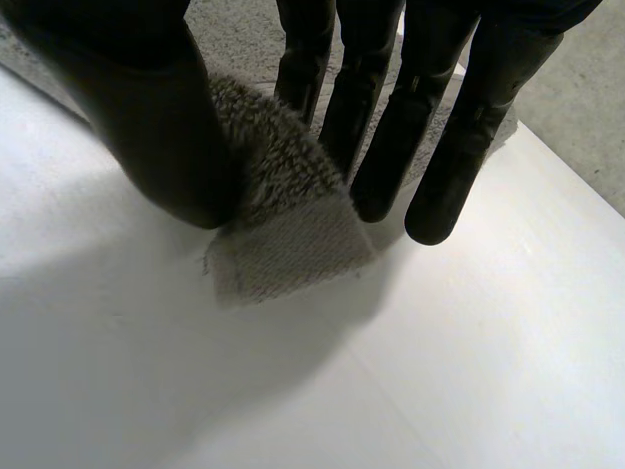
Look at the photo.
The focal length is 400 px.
What's the z-distance of pixel (610, 188) from the camera, in millimeters?
Answer:
514
Using depth, how far is pixel (610, 188) from pixel (532, 139), in millimeters?
Answer:
122
So how far away from us is pixel (532, 139) in this picture, in millimeters?
Answer:
512
What's the camera depth reading for pixel (623, 90), in millimeters?
Answer:
478
In three-dimensional space, how far apart are pixel (608, 188) and pixel (552, 99), in millimeters?
Answer:
139
Tell me the distance between the camera and pixel (605, 73). Use millimeters.
Answer:
484
Find the distance between pixel (578, 30) and the camera. Use millimeters.
Answer:
487
